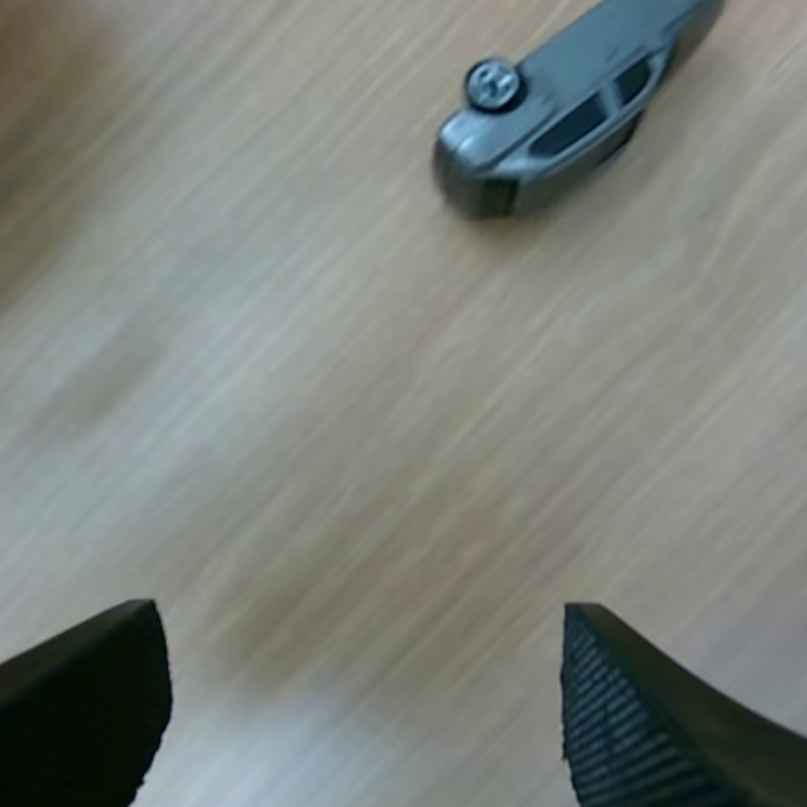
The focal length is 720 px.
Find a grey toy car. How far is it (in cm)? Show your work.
Pixel: (578, 100)
Edge pixels: (549, 39), (623, 145)
Size in the image = sqrt((623 - 549)^2 + (145 - 39)^2) = 129 px
Real size ≈ 2.5 cm
Depth = focal length * real size / size in the image = 720 * 2.5 / 129 = 14.0 cm
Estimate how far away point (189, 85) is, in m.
0.150
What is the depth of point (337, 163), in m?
0.150
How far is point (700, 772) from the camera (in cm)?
6.7
